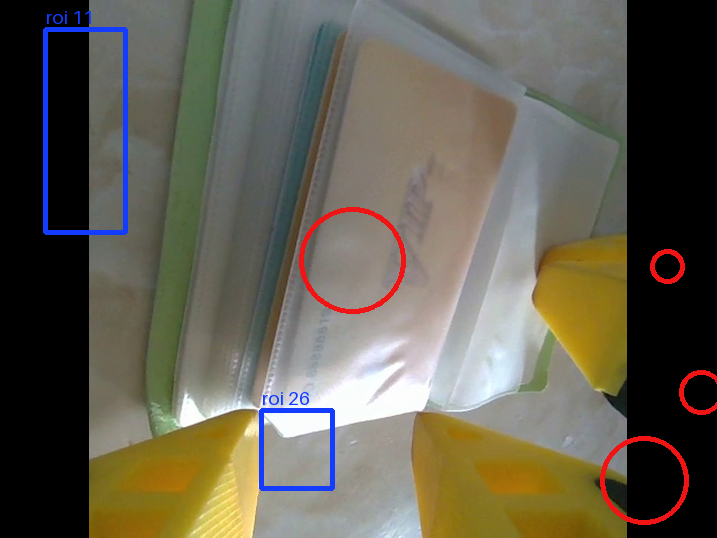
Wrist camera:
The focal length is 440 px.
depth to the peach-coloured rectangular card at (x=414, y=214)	10.7 cm
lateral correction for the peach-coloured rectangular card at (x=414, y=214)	Right
